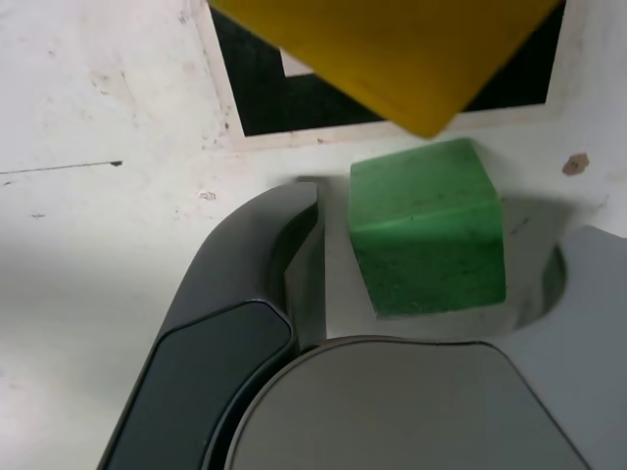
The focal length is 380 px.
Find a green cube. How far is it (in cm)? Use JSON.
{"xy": [425, 222], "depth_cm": 10.1}
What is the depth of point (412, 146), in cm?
12.8
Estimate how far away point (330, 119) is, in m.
0.125
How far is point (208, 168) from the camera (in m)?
0.141
